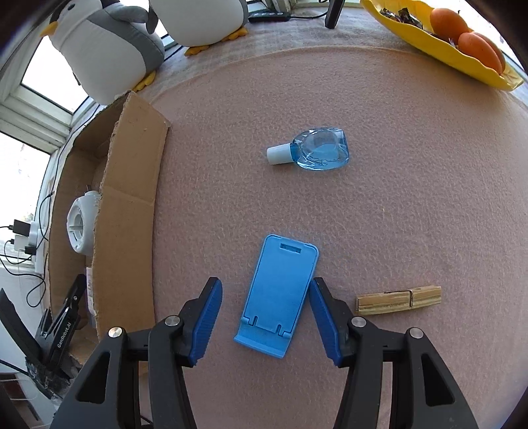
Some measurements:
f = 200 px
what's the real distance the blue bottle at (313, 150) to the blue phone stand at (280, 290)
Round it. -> 9 centimetres.
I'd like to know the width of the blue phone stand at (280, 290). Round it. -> 4 centimetres.
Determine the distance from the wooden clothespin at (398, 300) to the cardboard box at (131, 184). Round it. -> 20 centimetres.
